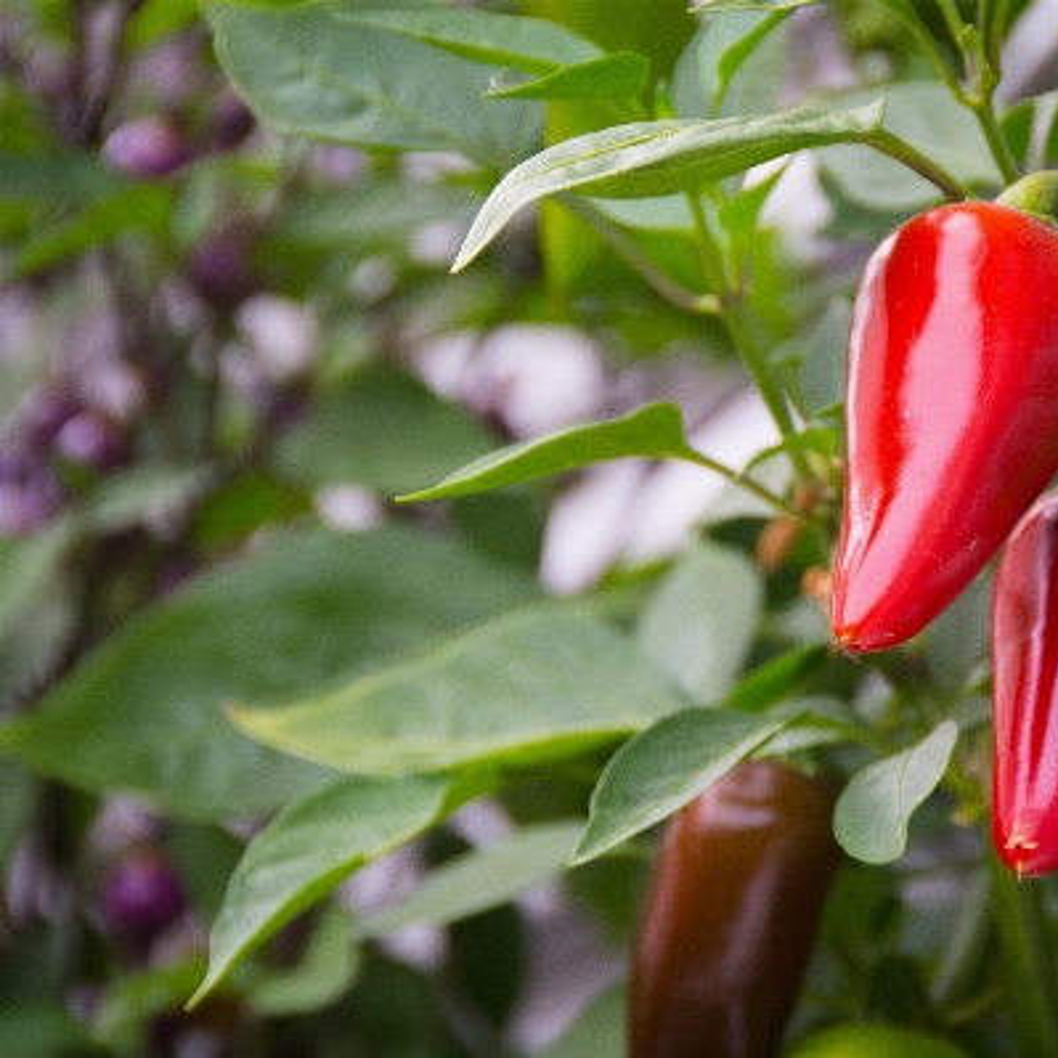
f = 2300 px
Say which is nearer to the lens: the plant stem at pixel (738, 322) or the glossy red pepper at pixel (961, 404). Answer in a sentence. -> When the plant stem at pixel (738, 322) and the glossy red pepper at pixel (961, 404) are compared by distance to the camera, the closer is the glossy red pepper.
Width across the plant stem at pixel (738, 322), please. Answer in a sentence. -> The physical width of the plant stem at pixel (738, 322) comes out to 0.4 cm.
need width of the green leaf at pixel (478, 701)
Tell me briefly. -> The green leaf at pixel (478, 701) measures 2.2 cm across.
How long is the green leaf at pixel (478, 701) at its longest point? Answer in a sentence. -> The object referred to as the green leaf at pixel (478, 701) is roughly 7.1 cm long.
